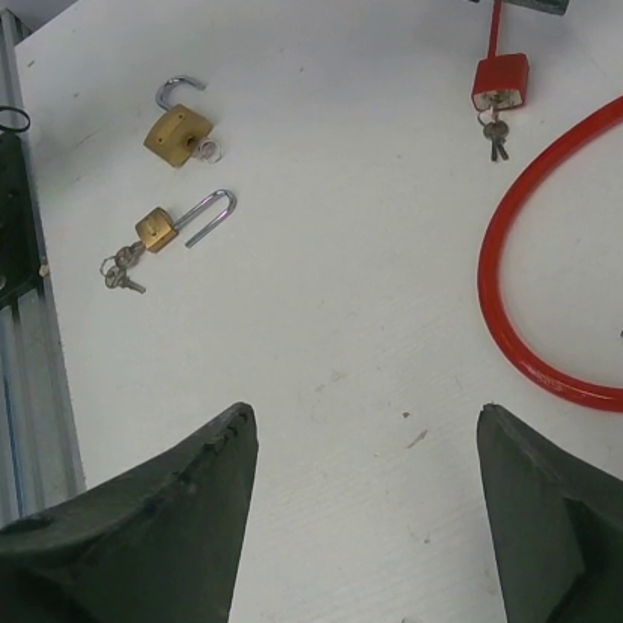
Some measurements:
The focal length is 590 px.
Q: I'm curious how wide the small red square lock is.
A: Around 0.034 m.
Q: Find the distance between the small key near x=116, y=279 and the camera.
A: Around 0.466 m.
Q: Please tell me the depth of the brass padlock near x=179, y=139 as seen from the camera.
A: Around 0.476 m.
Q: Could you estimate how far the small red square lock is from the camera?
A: Around 0.378 m.
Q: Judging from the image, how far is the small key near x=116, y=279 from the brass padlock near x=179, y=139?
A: Around 0.125 m.
